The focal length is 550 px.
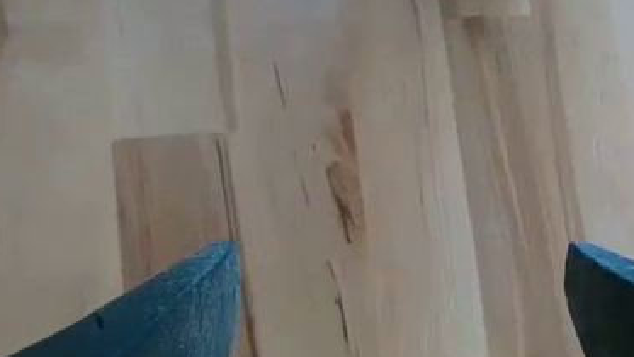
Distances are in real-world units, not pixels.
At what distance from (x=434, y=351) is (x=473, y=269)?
36 millimetres

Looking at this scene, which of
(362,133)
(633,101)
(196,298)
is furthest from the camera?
(633,101)

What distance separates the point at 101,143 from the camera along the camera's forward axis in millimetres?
198

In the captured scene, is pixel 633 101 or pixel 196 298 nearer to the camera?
pixel 196 298

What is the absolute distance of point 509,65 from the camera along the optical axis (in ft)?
0.77

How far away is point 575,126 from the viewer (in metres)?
0.24

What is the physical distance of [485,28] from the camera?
23.3cm

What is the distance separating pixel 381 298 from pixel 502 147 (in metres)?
0.08

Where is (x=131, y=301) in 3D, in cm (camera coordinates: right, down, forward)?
(-2.6, 1.8, 8.1)

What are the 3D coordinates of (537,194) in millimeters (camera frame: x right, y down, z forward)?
(94, 7, 229)

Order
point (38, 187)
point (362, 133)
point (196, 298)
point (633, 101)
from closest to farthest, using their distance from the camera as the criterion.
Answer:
point (196, 298) → point (38, 187) → point (362, 133) → point (633, 101)

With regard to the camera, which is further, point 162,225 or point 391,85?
point 391,85

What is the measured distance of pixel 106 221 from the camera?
19.5cm

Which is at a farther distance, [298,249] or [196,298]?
[298,249]

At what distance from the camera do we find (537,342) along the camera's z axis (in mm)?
221

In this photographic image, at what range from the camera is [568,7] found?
0.797ft

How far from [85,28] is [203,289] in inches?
5.86

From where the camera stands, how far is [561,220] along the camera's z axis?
0.23m

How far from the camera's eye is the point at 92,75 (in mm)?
200

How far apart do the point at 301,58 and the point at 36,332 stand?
132 mm

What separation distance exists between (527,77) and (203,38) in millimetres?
137

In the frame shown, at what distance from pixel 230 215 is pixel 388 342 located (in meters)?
0.08

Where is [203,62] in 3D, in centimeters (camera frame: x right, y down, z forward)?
(-4.2, -4.3, 20.8)
